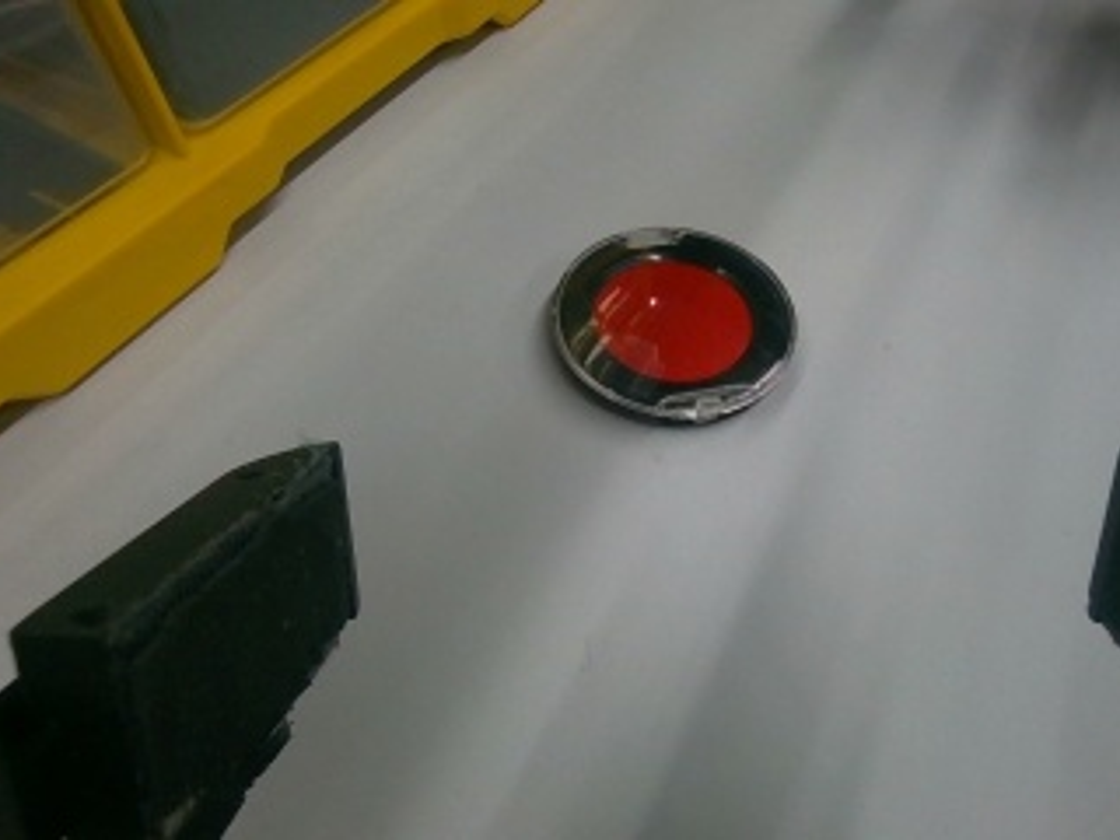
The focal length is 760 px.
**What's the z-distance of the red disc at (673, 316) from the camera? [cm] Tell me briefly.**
Seen from the camera, the red disc at (673, 316) lies at a depth of 19.8 centimetres.

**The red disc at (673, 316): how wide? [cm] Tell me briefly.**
Side to side, the width of the red disc at (673, 316) is about 4.0 centimetres.

